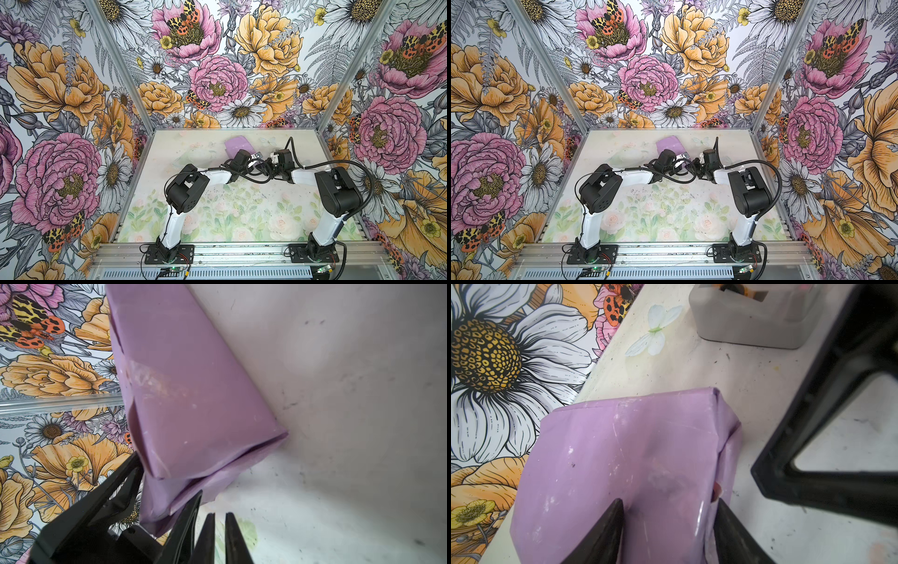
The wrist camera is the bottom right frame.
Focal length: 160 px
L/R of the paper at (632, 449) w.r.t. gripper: left
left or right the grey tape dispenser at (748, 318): right
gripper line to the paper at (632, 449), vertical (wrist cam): up 0.03 m
